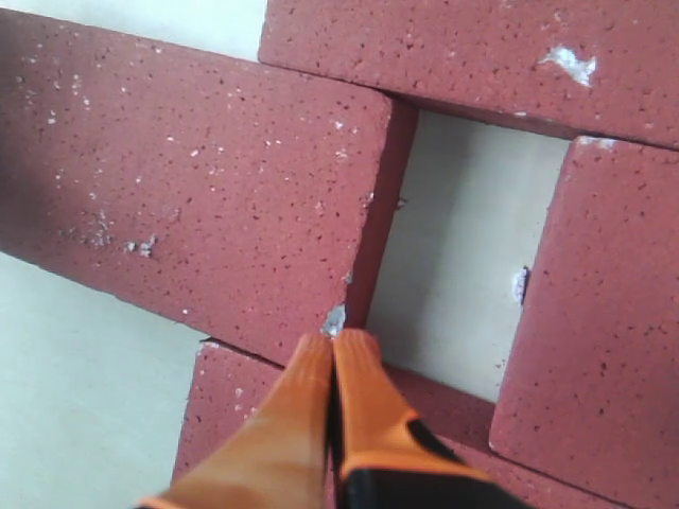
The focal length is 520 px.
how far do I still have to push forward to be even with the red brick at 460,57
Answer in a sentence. The fingertips would draw even with the red brick at 460,57 after a forward move of 98 mm.
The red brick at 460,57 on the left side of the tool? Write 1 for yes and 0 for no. 0
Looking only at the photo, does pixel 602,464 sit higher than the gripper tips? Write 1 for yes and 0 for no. 0.
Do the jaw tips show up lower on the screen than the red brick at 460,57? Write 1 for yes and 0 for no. 1.
